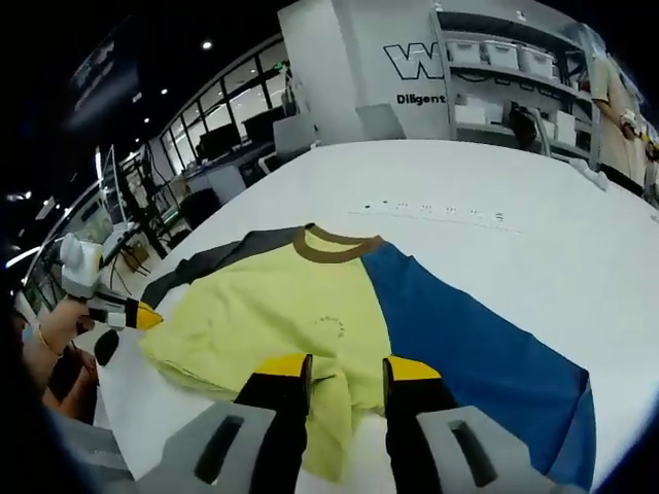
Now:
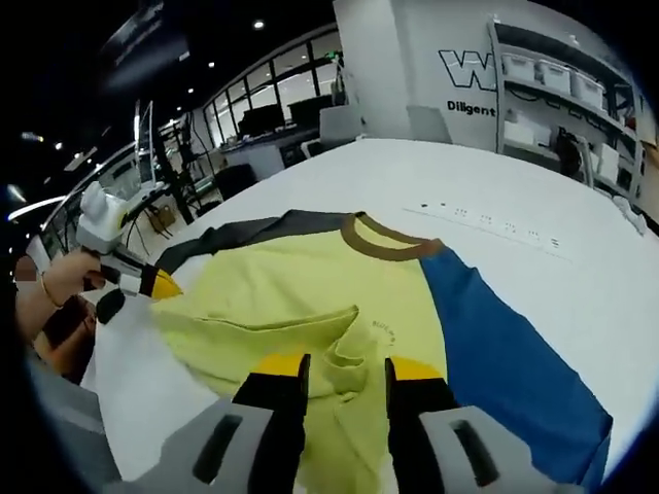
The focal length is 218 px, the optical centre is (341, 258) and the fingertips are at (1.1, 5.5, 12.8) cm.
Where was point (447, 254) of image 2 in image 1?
[386, 248]
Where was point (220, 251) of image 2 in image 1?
[196, 279]
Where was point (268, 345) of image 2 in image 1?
[248, 355]
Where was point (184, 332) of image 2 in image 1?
[177, 354]
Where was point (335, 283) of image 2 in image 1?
[292, 290]
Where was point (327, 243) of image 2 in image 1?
[283, 256]
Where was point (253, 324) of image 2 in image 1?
[233, 339]
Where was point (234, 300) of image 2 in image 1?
[213, 320]
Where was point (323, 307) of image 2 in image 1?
[287, 313]
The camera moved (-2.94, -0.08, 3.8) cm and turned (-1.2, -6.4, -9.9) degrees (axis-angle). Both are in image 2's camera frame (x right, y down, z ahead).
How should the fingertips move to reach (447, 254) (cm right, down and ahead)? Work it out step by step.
Same point in image 1: (386, 248)
Lens distortion: too large to triangulate
Depth by eye ~ 22.5 cm
Right of the camera ~ 11.9 cm
Down from the camera ~ -0.4 cm
Offset = (right, down, depth) - fingertips = (11.9, -0.4, 22.5) - (1.1, 5.5, 12.8) = (10.8, -5.9, 9.7) cm
If I closed now, would that point be between the fingertips? no
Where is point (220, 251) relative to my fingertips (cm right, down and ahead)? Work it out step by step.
Same point in image 1: (196, 279)
Lens distortion: too large to triangulate
Depth by eye ~ 29.3 cm
Right of the camera ~ -18.3 cm
Down from the camera ~ -1.0 cm
Offset = (right, down, depth) - fingertips = (-18.3, -1.0, 29.3) - (1.1, 5.5, 12.8) = (-19.4, -6.5, 16.5) cm
If I closed now, would that point be between the fingertips? no
